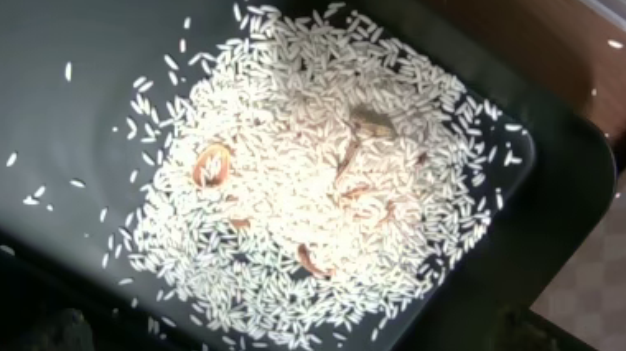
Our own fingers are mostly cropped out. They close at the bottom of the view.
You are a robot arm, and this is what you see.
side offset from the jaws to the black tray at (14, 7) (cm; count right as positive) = -10
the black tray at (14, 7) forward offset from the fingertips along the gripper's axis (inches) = 5
